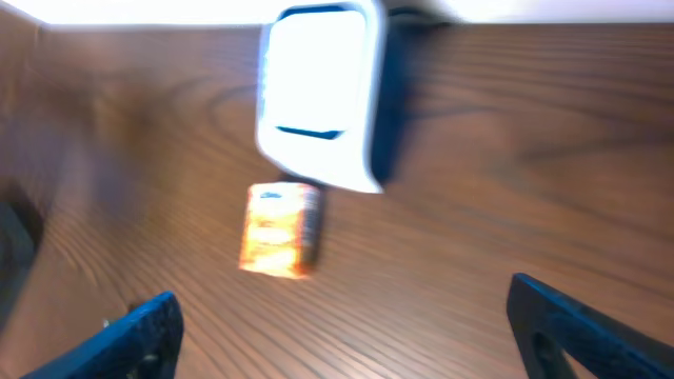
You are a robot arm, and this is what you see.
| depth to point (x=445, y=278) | 23.3 cm |
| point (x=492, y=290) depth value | 21.8 cm |
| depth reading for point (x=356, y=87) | 20.6 cm |
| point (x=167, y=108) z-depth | 43.0 cm |
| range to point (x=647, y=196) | 19.1 cm |
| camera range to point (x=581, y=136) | 21.1 cm |
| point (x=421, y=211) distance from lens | 25.0 cm |
